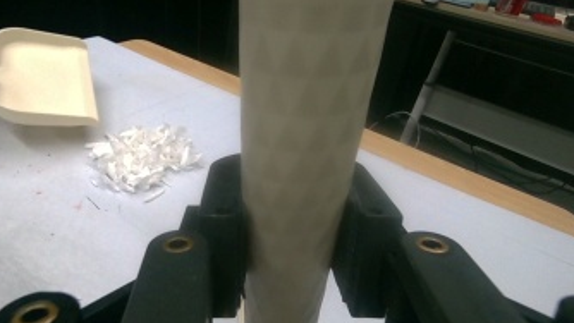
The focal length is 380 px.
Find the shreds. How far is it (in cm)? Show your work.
Position in the image: (141, 160)
Opposite edges: (100, 171), (191, 141)
Size in the image = √((191 − 100)² + (171 − 141)²) = 96 px
Physical size ≈ 10.9 cm
Depth = focal length × physical size ÷ size in the image = 380 × 10.9 ÷ 96 = 43.1 cm
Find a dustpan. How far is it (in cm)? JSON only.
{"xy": [38, 76], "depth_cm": 43.9}
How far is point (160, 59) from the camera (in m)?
0.697
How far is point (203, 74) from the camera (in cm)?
66.3
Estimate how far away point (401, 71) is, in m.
1.710
